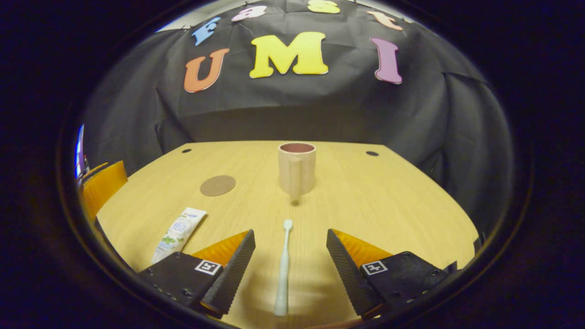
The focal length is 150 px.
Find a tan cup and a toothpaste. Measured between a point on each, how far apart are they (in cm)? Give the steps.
Tan cup: pixel (299, 172), depth ≈ 25.4 cm
Toothpaste: pixel (183, 227), depth ≈ 16.4 cm
Difference across the image ≈ 20.9 cm
Depth difference = 25.4 - 16.4 = 9.0 cm
Straight-line distance = √(difference across the image² + depth difference²) = √(20.9² + 9.0²) = 22.8 cm
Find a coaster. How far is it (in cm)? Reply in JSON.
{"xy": [216, 186], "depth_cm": 32.1}
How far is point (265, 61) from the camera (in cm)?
50.3
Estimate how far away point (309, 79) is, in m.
0.522
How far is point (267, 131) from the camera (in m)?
0.675
